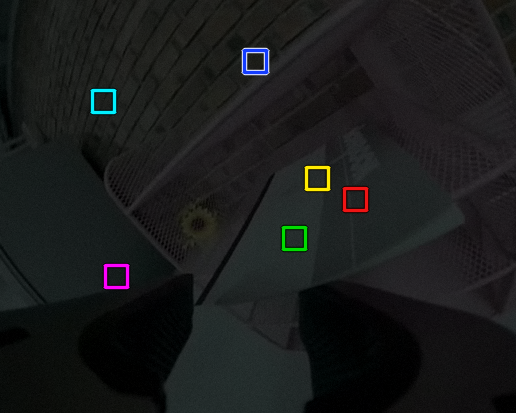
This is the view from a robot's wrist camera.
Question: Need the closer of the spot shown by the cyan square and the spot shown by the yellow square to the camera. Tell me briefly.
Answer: The spot shown by the yellow square is nearer.

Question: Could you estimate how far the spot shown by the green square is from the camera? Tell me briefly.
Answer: The camera is 12 centimetres from the spot shown by the green square.

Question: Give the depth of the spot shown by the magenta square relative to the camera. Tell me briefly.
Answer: About 67 centimetres.

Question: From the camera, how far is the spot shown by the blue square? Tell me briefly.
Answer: Somewhere near 38 centimetres.

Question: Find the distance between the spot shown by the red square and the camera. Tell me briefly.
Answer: It's 11 centimetres away.

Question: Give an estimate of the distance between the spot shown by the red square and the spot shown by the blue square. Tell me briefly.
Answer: About 41 centimetres apart.

